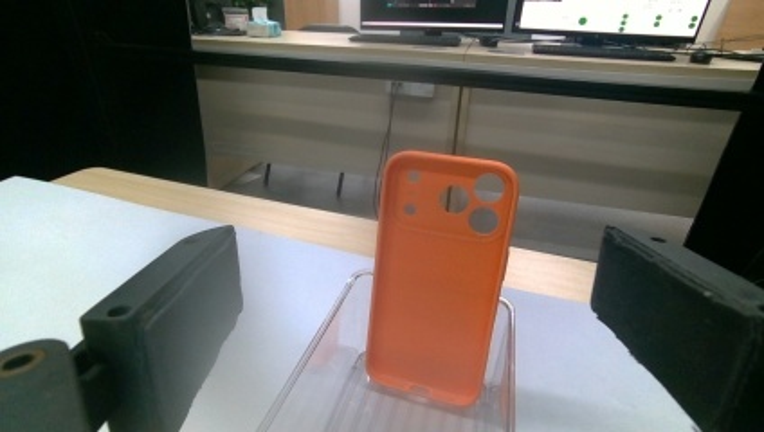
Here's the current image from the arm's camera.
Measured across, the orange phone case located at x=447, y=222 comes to 7.4 cm.
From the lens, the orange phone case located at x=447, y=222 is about 22.6 cm away.
